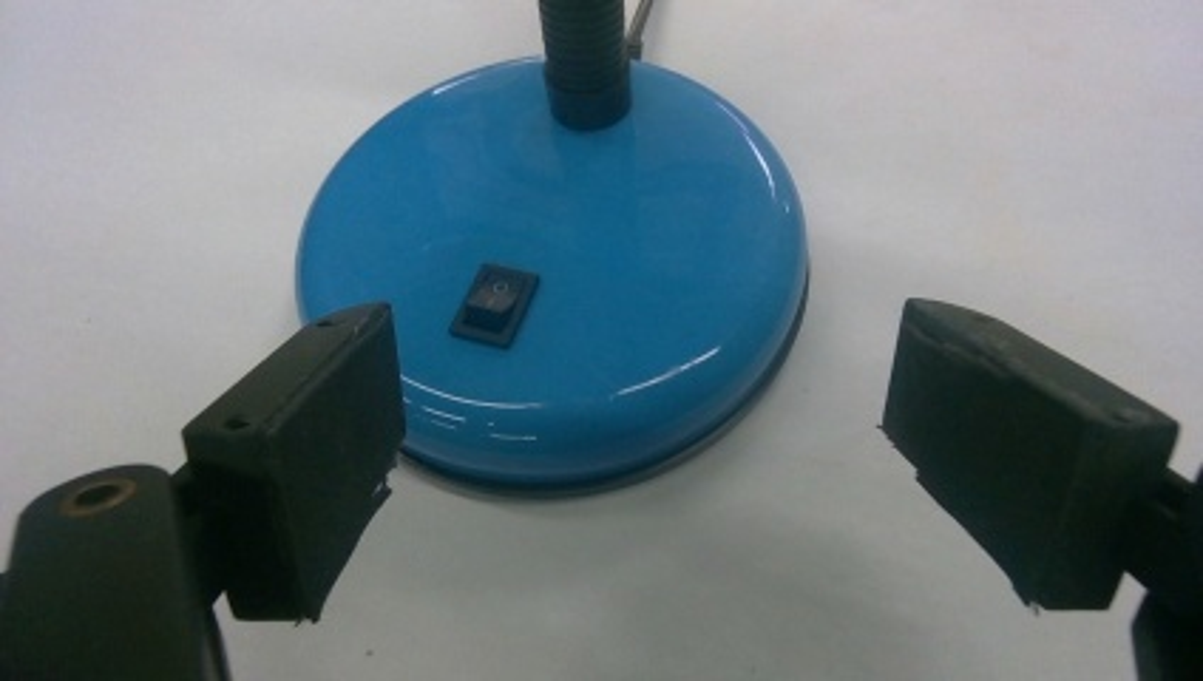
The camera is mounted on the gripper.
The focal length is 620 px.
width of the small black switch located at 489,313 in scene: 1.3 cm.
